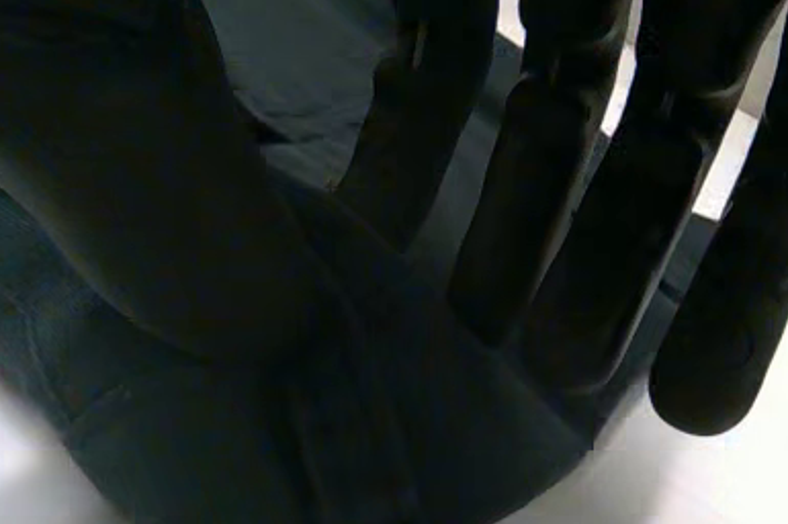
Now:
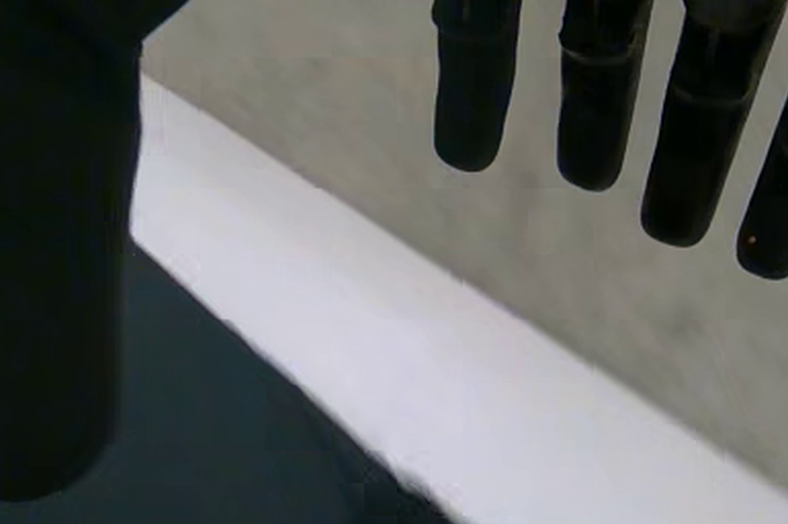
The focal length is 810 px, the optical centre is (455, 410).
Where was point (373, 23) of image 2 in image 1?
out of view
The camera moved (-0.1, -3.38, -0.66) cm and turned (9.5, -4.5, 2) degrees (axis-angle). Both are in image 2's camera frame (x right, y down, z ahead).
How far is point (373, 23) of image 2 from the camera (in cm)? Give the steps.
Same point in image 1: out of view, so can't triangulate
Depth ~ 73.0 cm
